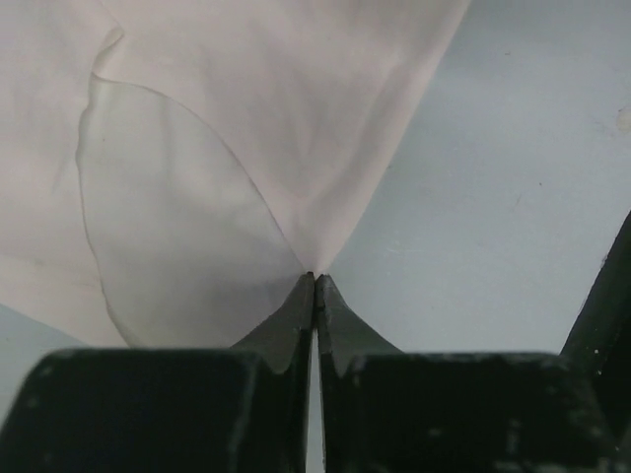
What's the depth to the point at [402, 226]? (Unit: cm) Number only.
15.0
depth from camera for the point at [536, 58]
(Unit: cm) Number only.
14.5
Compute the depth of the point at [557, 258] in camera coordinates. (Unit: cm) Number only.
15.1
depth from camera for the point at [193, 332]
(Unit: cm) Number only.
15.6
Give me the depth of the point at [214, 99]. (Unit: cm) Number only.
14.8
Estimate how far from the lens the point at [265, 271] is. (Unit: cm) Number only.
15.3
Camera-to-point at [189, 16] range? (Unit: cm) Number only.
14.6
